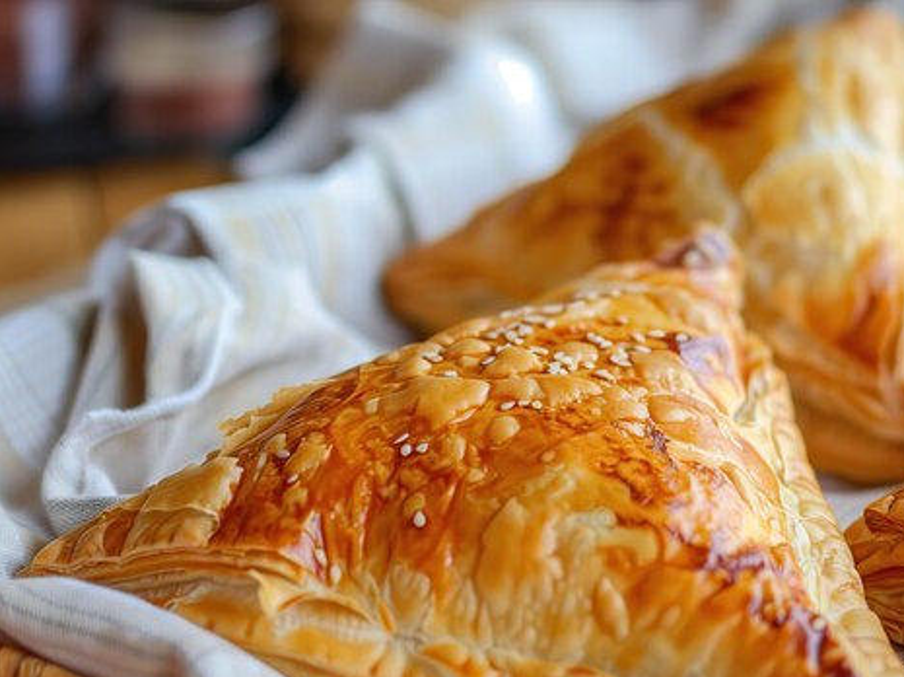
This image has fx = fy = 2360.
Work out how far the golden brown pastry @ column 535, row 530 is from the camera's viewpoint. Answer in inches. Format: JSON
Answer:
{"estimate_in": 13}
